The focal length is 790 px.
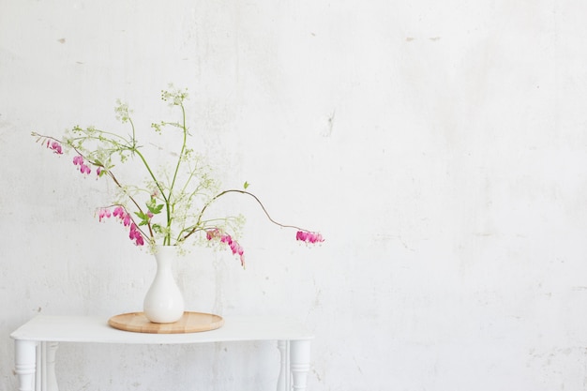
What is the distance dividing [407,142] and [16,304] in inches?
54.4

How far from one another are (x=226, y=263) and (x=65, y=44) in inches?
34.5

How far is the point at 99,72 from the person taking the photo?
8.36 feet

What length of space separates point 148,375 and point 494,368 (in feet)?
3.84

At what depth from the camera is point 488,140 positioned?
2.73 m

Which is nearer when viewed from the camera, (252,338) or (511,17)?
(252,338)

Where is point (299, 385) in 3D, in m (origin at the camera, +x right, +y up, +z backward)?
(0.02, -0.53, -2.20)

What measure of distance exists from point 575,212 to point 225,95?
4.21ft

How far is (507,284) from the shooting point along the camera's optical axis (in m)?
2.73

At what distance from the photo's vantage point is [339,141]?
266cm

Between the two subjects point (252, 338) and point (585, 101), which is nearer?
point (252, 338)

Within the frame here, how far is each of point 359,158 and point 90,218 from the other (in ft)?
2.98

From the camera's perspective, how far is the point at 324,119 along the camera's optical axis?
8.71 ft

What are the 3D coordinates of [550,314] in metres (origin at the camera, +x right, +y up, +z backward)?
(0.89, -0.41, -2.74)

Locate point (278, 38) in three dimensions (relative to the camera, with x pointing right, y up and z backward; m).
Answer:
(-0.05, 0.52, -2.64)

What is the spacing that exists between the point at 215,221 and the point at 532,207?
1100mm

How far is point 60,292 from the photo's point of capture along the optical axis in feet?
8.25

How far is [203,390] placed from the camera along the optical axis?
8.46ft

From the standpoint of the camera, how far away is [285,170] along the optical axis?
8.64ft

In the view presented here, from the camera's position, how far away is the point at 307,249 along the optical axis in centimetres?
263

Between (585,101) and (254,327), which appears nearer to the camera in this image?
(254,327)
